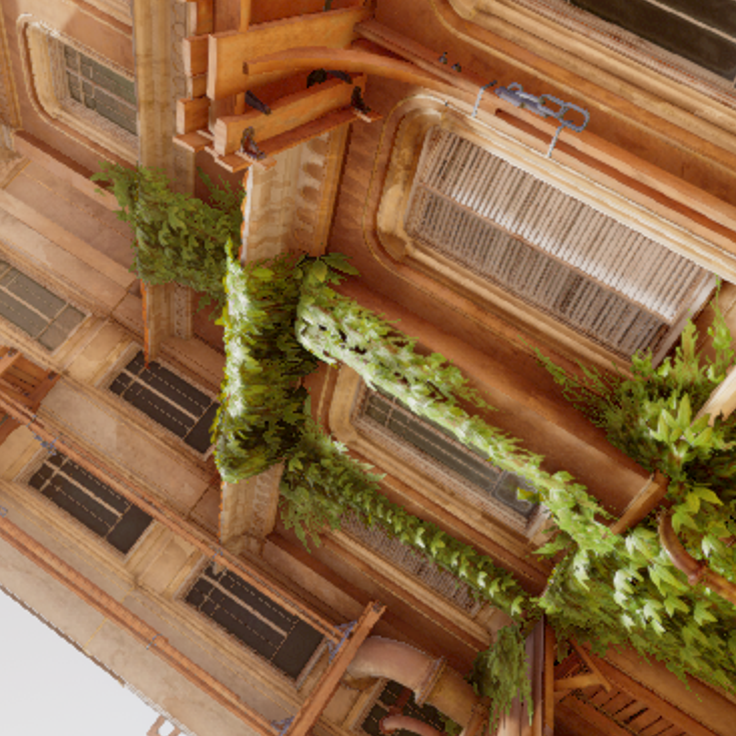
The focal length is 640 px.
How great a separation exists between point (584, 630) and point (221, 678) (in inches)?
256

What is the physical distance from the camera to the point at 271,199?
6299 millimetres

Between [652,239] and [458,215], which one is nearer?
[652,239]

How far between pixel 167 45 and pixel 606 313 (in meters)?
7.28

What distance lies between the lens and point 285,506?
992 centimetres

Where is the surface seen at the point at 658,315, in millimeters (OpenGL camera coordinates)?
(2415, 430, -5087)

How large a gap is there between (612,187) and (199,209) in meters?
7.52

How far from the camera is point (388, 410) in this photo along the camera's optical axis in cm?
820

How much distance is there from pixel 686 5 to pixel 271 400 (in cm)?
567

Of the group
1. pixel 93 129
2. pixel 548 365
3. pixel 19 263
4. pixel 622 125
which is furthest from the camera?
pixel 19 263

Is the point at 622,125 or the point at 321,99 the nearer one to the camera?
the point at 622,125

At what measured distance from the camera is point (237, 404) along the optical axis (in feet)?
25.5

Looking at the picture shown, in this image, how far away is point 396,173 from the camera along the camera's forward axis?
234 inches

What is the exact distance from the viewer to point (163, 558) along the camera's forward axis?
468 inches

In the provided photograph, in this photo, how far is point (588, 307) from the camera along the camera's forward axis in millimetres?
5716

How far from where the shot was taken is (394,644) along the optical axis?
9116 mm

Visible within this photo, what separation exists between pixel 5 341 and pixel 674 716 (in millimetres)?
13371

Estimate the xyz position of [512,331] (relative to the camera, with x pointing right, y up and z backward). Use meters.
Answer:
(1.39, 0.34, -6.01)

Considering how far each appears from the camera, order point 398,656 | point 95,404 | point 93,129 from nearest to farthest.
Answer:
point 398,656
point 93,129
point 95,404

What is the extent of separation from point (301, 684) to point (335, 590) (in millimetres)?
2213

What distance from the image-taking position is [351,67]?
4698mm

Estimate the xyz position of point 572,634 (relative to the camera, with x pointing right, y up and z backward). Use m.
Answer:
(2.54, -3.31, -7.57)

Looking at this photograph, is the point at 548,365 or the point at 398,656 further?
the point at 398,656
